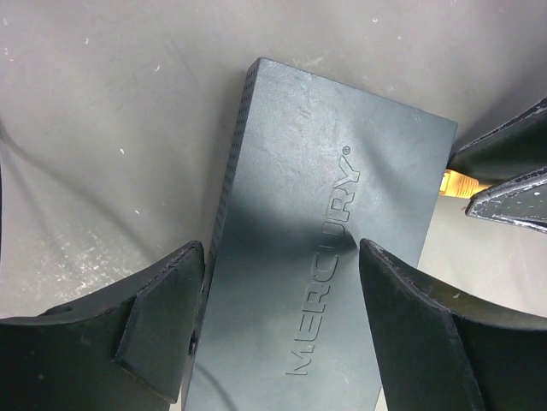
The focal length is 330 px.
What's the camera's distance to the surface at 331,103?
13.8 cm

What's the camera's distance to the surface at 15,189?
13.8 cm

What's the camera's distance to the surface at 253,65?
13.8 cm

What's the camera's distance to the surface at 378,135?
14.7 cm

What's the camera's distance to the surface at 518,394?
5.3 cm

